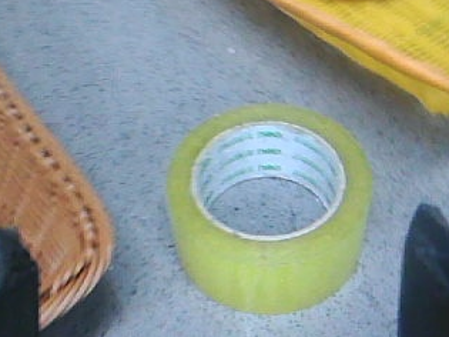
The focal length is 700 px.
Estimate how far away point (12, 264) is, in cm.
9.7
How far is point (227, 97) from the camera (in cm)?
48.3
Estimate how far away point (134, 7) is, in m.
0.557
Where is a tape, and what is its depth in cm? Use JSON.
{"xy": [284, 273], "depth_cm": 34.2}
